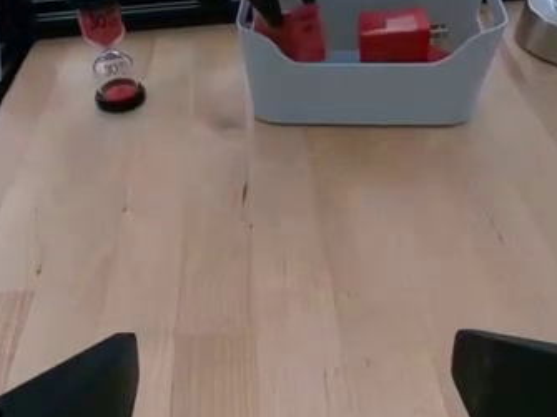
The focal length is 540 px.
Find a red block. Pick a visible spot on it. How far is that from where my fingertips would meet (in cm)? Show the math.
Where the fingertips would meet: at (304, 358), depth ≈ 10.9 cm
Red block: at (393, 32), depth ≈ 42.1 cm
Forward = object depth - fingertip depth = 42.1 - 10.9 = 31.2 cm
Right of the fingertips ≈ 10.0 cm
Down from the fingertips ≈ -20.2 cm
Total distance = sqrt(forward^2 + right^2 + down^2) = sqrt(31.2^2 + 10.0^2 + (-20.2)^2) = 38.5 cm
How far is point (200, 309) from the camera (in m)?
0.33
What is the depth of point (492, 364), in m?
0.09
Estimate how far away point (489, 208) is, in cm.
36.7
